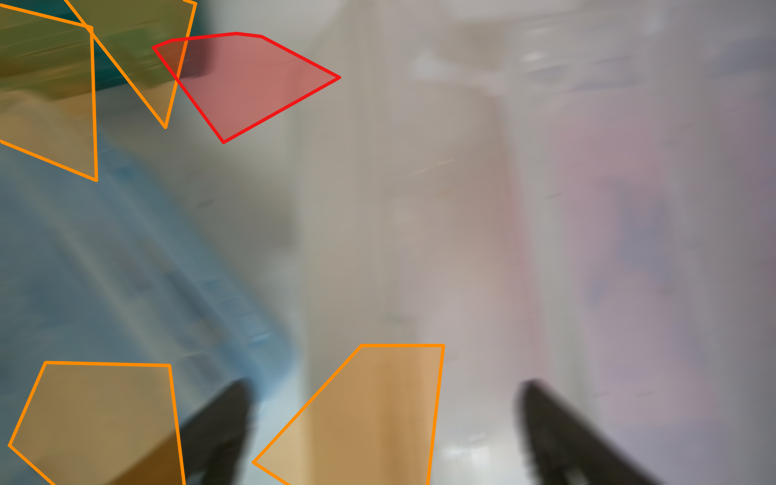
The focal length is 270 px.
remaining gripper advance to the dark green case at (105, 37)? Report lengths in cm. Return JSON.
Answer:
{"value_cm": 19.4}
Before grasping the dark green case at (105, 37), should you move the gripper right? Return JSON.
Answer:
{"value": false}
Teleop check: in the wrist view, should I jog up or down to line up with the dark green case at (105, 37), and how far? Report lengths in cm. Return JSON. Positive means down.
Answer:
{"down_cm": -12.5}
